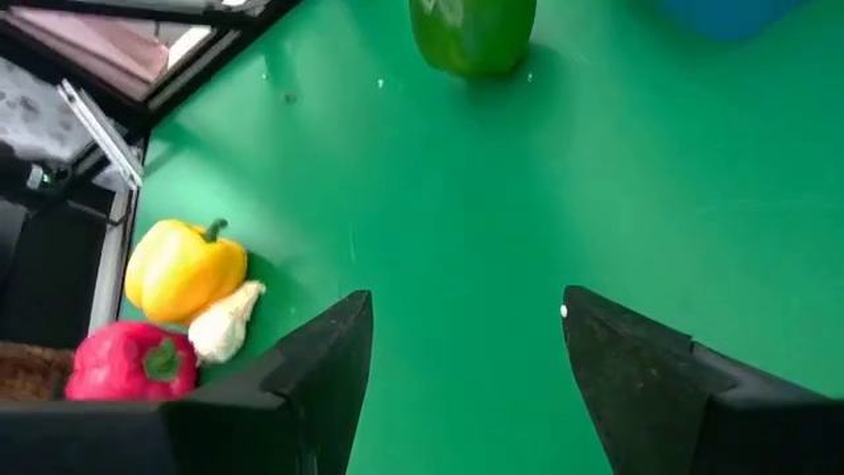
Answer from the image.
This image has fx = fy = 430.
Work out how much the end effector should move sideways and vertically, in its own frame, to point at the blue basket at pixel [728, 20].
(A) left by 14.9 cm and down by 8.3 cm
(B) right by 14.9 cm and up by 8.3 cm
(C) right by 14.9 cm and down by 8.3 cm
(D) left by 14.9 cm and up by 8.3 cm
B
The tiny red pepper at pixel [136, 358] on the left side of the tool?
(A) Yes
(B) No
A
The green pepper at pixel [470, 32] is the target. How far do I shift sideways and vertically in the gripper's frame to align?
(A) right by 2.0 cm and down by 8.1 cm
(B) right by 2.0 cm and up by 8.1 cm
B
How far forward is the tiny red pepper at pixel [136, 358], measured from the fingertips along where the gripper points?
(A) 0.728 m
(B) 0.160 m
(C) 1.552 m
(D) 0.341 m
B
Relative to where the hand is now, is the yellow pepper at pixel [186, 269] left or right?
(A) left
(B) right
A
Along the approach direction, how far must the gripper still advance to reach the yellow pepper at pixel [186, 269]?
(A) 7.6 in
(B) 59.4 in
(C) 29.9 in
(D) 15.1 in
A
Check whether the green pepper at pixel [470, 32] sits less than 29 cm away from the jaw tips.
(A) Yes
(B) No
A
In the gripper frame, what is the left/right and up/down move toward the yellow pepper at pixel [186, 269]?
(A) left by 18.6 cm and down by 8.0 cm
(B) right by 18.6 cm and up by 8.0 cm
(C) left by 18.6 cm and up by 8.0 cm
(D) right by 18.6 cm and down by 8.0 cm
A
